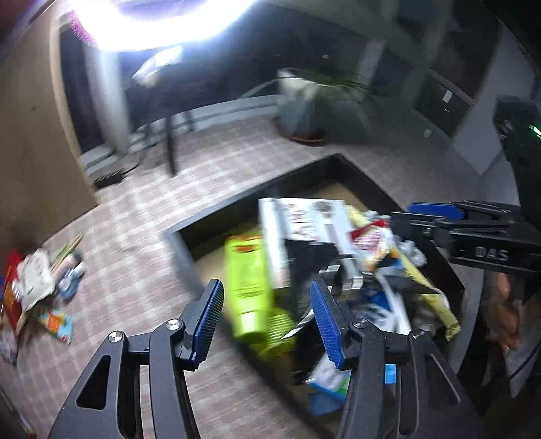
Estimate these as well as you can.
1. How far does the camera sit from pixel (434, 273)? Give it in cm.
Close to 26.6 cm.
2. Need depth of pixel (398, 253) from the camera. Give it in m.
Its depth is about 0.223 m.
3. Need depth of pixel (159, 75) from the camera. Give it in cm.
That's 22.5 cm.
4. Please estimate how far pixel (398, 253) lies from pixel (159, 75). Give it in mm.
I'd say 427 mm.
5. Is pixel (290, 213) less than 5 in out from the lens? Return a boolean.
False
